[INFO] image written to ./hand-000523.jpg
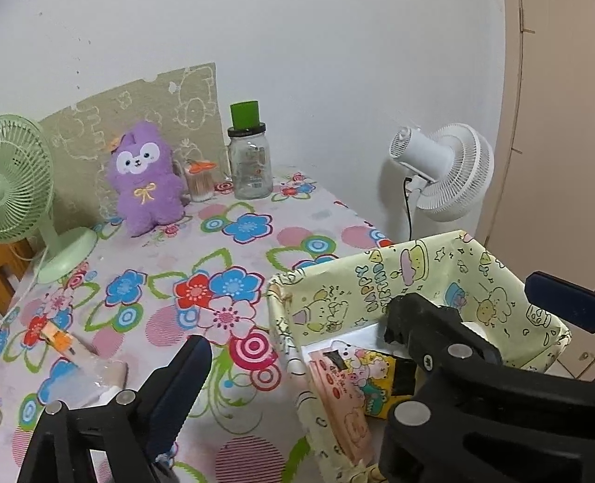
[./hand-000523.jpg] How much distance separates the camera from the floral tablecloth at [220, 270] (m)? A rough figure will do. 0.38
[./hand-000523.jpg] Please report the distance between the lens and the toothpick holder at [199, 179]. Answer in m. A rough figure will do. 0.55
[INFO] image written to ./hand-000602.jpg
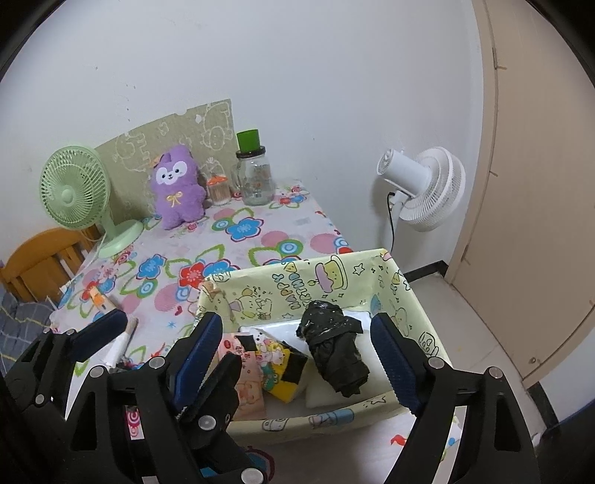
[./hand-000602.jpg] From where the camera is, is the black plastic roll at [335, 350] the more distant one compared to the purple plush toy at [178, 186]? no
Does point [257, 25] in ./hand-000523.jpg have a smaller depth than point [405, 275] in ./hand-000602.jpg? yes
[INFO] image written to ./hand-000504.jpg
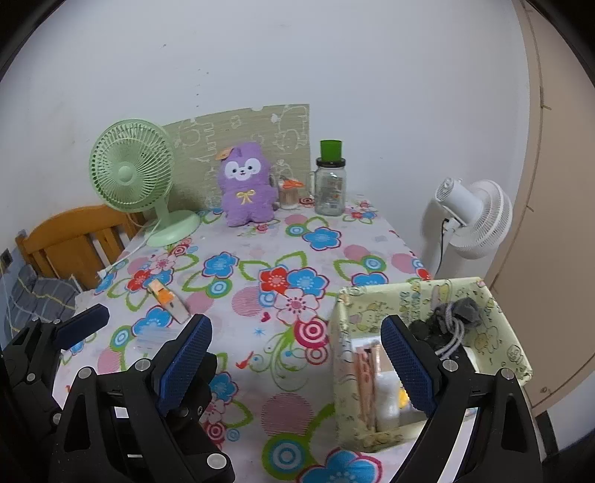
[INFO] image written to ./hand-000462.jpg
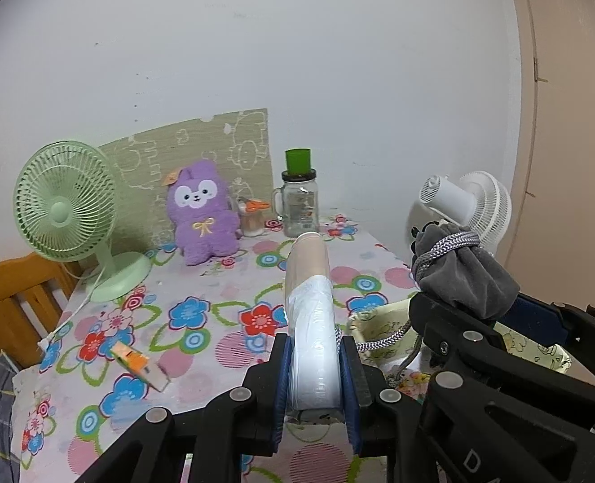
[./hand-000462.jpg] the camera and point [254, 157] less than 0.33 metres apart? no
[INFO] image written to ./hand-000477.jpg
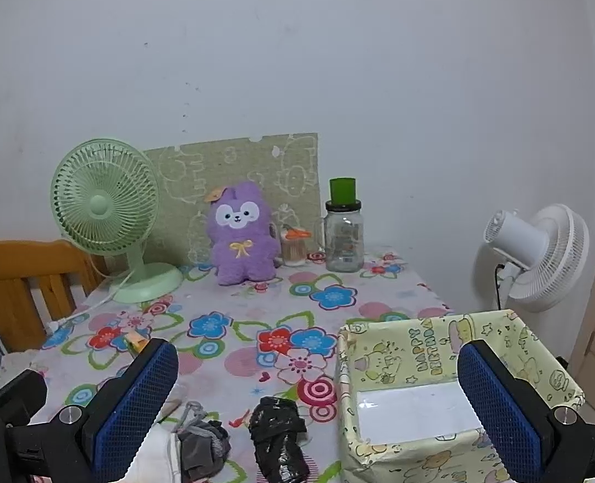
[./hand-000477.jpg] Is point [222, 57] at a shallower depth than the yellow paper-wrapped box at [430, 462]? no
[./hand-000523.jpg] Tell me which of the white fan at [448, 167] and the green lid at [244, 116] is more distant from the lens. white fan
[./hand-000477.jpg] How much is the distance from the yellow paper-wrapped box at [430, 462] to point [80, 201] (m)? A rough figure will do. 0.61
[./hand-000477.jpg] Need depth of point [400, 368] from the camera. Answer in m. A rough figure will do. 0.33
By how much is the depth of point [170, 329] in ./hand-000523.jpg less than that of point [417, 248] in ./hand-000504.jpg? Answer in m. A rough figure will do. 0.56
